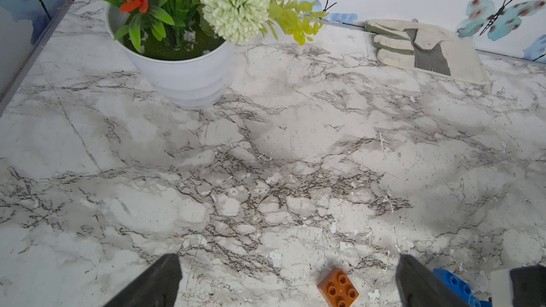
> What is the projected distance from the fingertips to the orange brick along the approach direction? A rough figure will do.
8 cm.
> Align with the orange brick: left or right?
Right.
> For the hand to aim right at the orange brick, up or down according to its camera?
Down.
